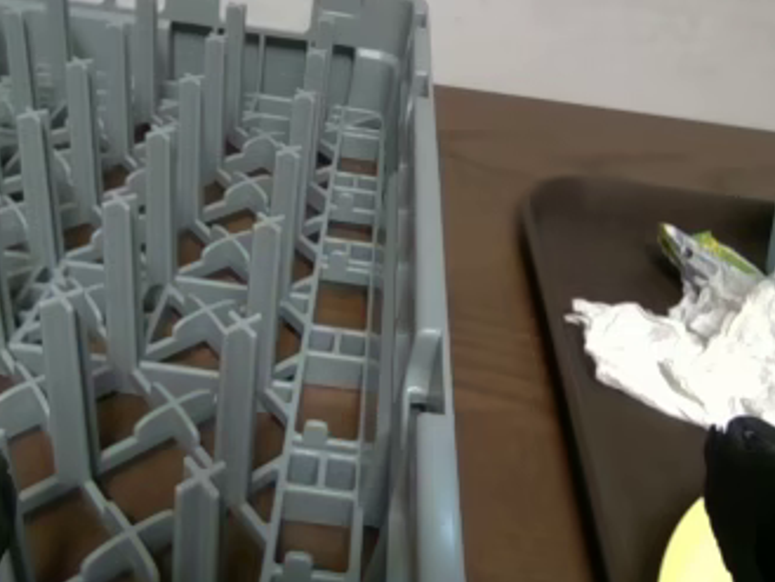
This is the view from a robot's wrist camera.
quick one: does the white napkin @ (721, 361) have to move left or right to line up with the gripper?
Left
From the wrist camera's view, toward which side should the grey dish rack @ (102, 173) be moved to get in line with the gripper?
Right
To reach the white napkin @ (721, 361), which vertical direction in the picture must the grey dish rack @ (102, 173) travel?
Down
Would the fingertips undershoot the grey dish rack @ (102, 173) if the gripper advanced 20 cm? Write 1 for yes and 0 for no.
1
